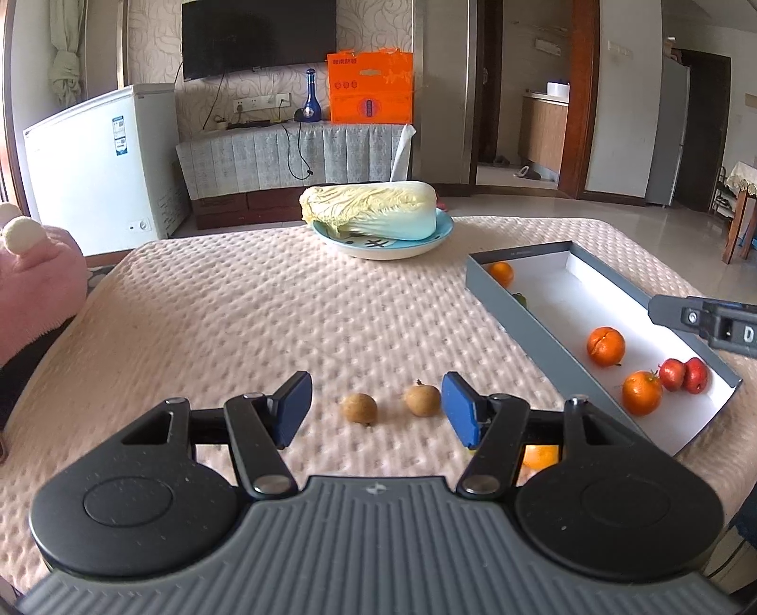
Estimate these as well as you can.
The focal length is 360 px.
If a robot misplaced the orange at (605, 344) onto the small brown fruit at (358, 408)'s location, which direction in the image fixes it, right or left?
right
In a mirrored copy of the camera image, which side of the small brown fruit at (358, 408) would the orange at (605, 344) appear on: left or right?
left
